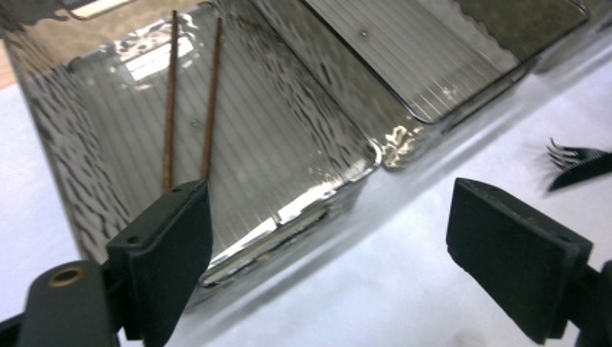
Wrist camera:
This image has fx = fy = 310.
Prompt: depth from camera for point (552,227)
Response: 6.8 cm

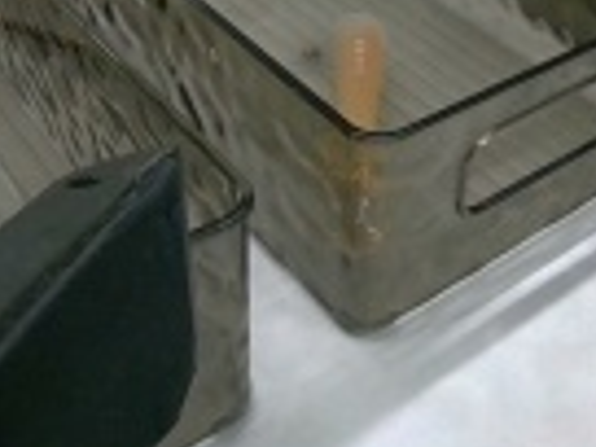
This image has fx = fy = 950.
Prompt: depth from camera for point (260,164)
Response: 29.1 cm

